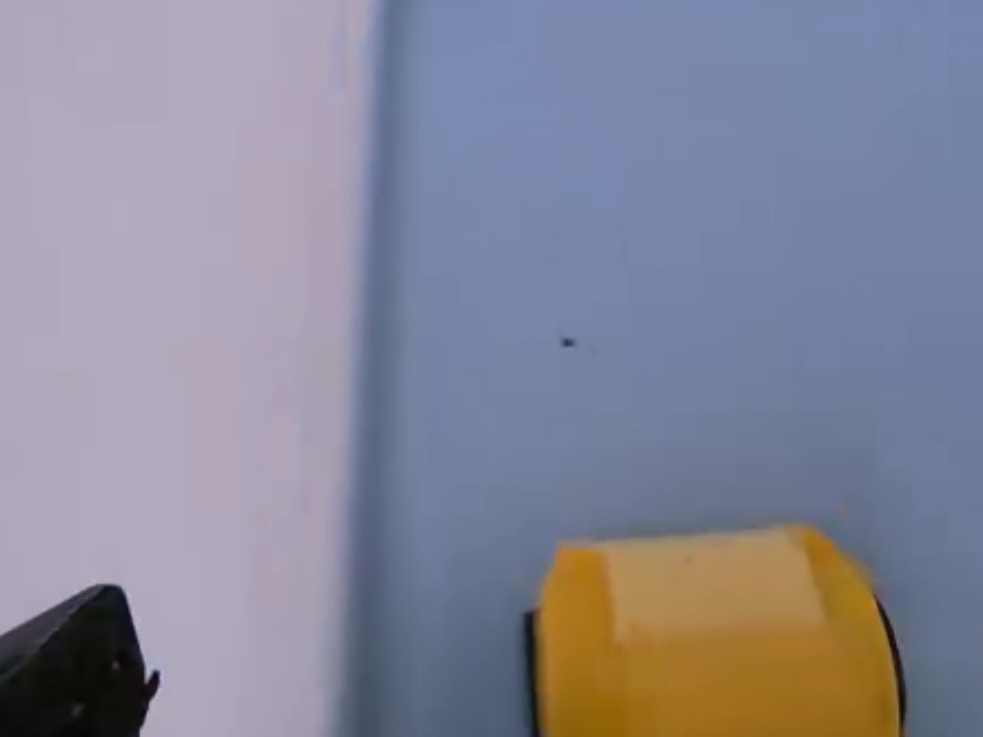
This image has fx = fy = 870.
Quick check: fingertips to the paler yellow block at [717, 673], along the approach axis, how far in m? Leave out the unit.
Answer: 0.023
Sideways and up-down adjustment to point the claw at the paler yellow block at [717, 673] in m? Leave out the unit. Count right and down as positive.
Answer: (+0.023, +0.033)
